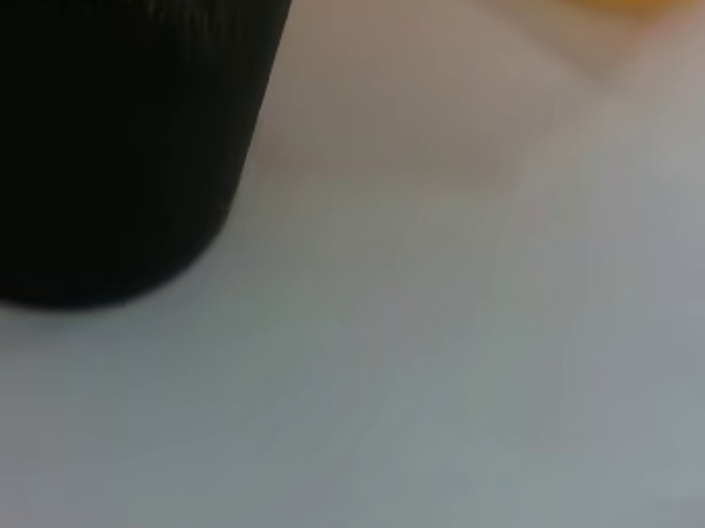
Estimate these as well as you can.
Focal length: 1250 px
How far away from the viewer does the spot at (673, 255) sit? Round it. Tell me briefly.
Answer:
About 29 cm from the camera.
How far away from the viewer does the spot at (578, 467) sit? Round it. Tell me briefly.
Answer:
About 26 cm from the camera.
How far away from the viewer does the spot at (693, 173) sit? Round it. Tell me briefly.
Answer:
About 31 cm from the camera.
